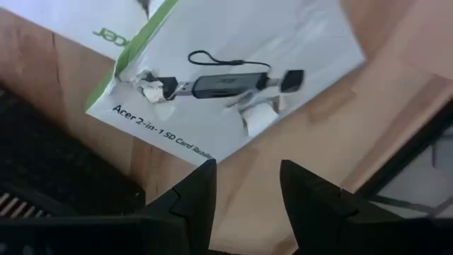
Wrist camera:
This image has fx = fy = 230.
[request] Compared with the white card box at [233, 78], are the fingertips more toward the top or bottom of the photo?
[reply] The fingertips are closer to the bottom edge than the white card box at [233, 78].
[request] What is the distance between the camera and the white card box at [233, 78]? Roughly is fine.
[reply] It's 5 in away.
